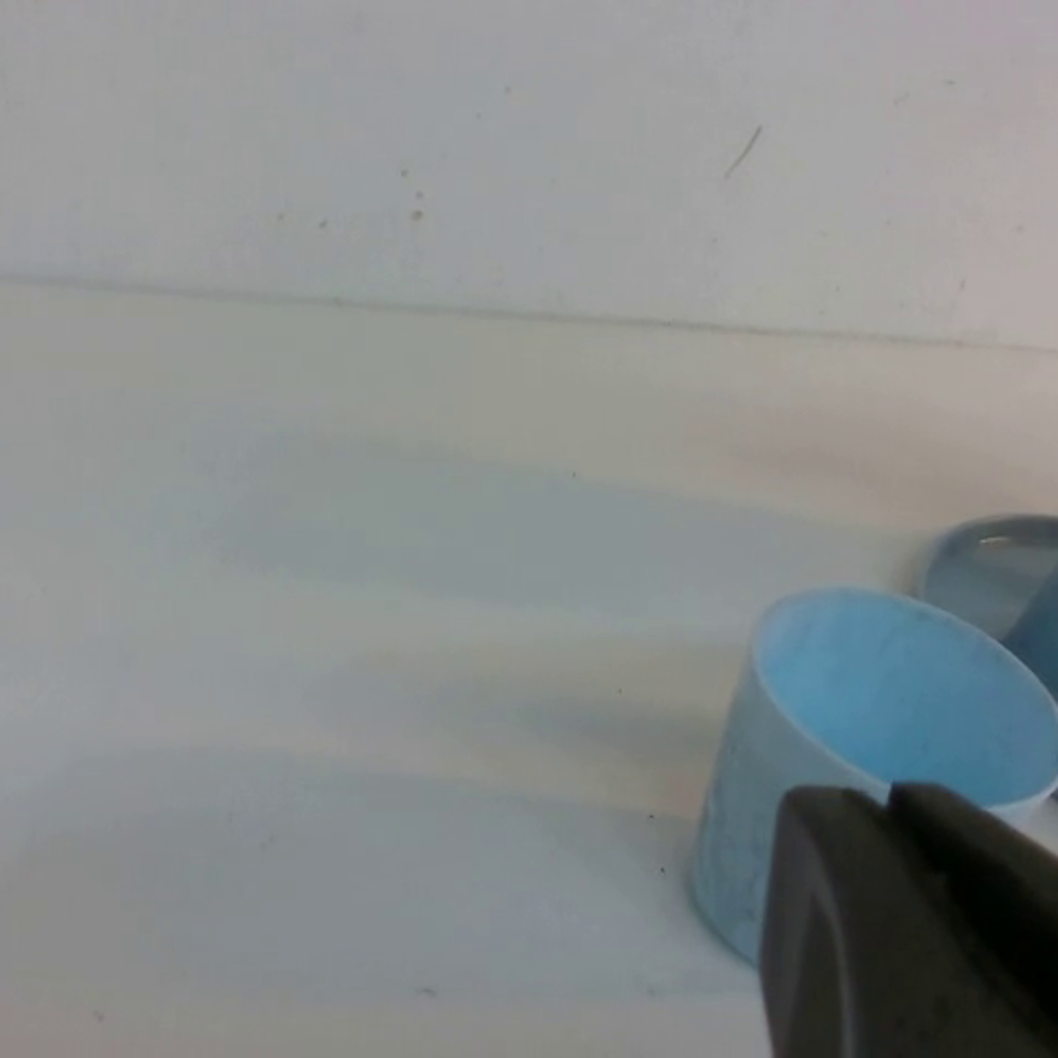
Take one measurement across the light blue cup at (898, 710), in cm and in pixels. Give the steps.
Physical size ≈ 9.0 cm
Opposite edges: (699, 819), (1009, 651)
Apparent size = √((1009 - 699)² + (819 - 651)²) = 353 px
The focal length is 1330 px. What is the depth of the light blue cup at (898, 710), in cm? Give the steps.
Depth = focal length × physical size / apparent size = 1330 × 9.0 / 353 = 33.9 cm
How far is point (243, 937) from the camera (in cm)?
34.6
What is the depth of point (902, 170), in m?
0.594
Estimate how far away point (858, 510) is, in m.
0.555
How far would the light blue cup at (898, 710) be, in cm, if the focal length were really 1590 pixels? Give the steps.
Depth = focal length × physical size / apparent size = 1590 × 9.0 / 353 = 40.5 cm
